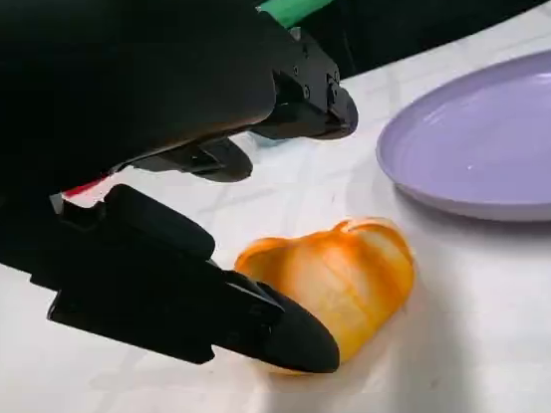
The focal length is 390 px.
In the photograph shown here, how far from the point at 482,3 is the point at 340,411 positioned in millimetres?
760

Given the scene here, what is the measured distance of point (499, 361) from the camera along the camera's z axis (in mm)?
155

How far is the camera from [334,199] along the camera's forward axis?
1.025 feet

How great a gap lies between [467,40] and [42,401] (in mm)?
570

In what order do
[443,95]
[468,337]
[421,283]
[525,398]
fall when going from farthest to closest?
[443,95] > [421,283] > [468,337] > [525,398]

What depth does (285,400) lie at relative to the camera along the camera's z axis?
0.18 metres

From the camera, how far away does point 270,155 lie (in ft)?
1.46

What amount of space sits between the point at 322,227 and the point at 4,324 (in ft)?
1.08

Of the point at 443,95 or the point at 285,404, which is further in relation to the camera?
the point at 443,95

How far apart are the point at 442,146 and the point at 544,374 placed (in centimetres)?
19.0

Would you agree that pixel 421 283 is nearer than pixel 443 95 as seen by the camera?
Yes

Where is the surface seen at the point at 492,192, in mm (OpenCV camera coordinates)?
(132, -9, 236)

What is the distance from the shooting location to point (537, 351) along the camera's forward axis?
0.15 metres

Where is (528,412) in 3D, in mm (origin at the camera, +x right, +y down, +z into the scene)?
(92, 75, 137)

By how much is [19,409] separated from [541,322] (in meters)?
0.32

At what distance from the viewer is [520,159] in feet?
0.82

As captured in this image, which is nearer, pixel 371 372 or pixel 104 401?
pixel 371 372

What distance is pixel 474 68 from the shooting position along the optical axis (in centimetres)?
40.9

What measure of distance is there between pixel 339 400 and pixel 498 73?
11.32 inches

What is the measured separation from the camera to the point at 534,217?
0.18 m

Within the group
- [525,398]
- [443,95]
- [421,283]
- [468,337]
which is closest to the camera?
[525,398]

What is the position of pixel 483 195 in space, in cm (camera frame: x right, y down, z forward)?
(12.7, -0.7, 23.6)

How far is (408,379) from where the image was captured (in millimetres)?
166
